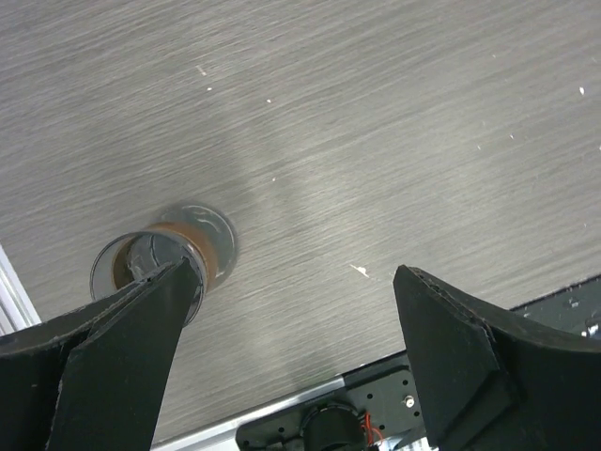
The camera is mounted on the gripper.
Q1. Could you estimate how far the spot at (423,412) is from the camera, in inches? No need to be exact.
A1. That's 5 in.

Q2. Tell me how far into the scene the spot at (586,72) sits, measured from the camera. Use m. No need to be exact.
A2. About 0.36 m.

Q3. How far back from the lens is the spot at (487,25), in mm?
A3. Looks like 344 mm.

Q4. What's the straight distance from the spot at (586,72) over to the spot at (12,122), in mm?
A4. Close to 546 mm.

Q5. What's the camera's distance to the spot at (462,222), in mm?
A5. 371 mm from the camera.

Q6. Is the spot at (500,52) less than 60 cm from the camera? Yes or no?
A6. yes

